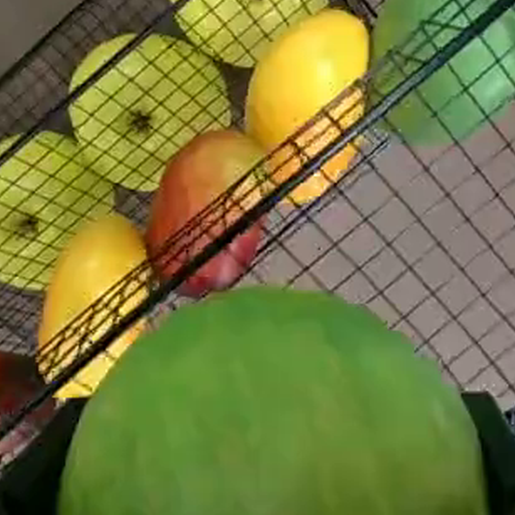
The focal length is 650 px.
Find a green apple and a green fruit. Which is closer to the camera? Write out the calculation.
Green apple: pixel (20, 215), depth ~ 43.1 cm
Green fruit: pixel (274, 433), depth ~ 9.9 cm
Comparison: 9.9 < 43.1
Closer to the camera: green fruit
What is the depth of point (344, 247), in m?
0.583
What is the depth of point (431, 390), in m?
0.115
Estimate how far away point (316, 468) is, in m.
0.097
